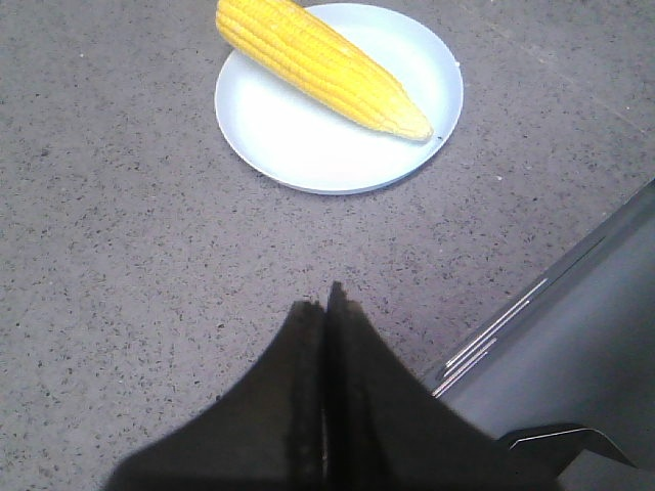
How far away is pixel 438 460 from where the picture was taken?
61 millimetres

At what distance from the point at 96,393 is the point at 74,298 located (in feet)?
0.213

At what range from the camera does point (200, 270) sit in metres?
0.327

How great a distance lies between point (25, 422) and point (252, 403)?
0.281 metres

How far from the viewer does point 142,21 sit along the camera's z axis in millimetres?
451

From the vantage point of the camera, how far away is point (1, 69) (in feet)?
1.417

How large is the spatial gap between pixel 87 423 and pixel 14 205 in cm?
17.1

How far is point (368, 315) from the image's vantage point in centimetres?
30.6

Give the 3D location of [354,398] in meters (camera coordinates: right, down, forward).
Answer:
(0.004, 0.028, 0.079)

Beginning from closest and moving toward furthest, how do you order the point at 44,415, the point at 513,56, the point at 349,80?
the point at 44,415 → the point at 349,80 → the point at 513,56

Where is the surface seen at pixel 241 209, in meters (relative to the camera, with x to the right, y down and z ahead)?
(-0.061, -0.009, 0.348)

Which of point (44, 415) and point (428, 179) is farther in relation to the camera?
point (428, 179)

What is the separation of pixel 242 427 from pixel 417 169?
30.5 cm

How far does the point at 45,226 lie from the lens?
0.350 m

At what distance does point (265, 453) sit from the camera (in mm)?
61

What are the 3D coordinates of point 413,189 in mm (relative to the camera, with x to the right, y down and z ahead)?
(59, -23, 348)

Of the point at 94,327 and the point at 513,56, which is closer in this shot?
the point at 94,327

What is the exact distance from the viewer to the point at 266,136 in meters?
0.374

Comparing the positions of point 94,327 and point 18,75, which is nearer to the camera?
point 94,327

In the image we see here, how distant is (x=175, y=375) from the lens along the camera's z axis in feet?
0.968

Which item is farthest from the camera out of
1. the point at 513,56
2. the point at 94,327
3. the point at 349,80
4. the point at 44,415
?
the point at 513,56

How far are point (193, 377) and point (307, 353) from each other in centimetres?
22.4
